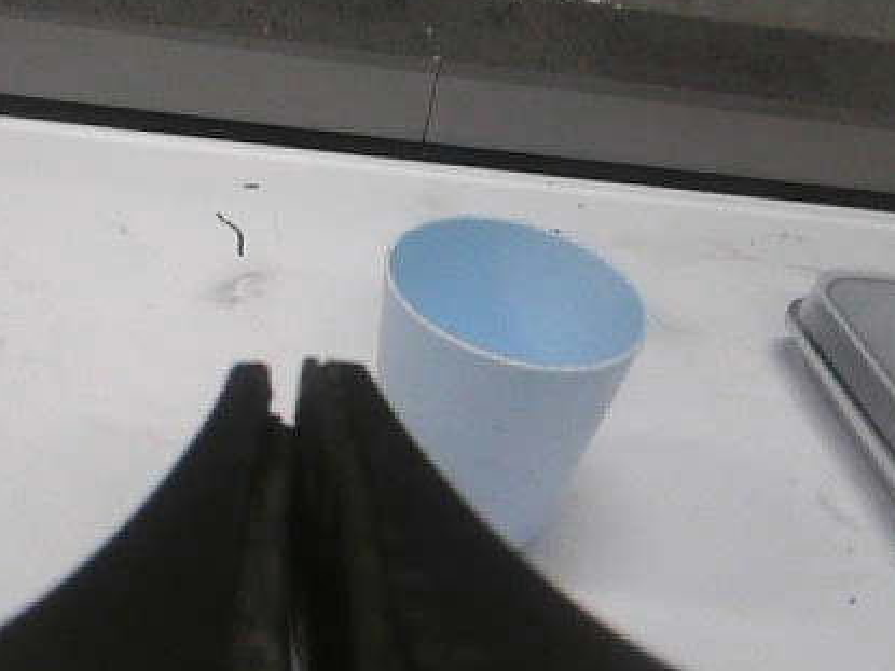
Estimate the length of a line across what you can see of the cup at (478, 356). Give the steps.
Actual size ≈ 6.9 cm
Edges: (382, 304), (600, 423)
Size in the image = √((600 - 382)² + (423 - 304)²) = 248 px
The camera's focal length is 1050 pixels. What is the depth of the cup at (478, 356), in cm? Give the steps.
Distance = focal length × actual size / size in the image = 1050 × 6.9 / 248 = 29.2 cm
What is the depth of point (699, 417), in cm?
39.8
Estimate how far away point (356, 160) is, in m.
0.545
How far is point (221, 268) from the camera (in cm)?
44.2
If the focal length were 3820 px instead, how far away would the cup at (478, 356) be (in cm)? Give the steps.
Distance = focal length × actual size / size in the image = 3820 × 6.9 / 248 = 106.3 cm
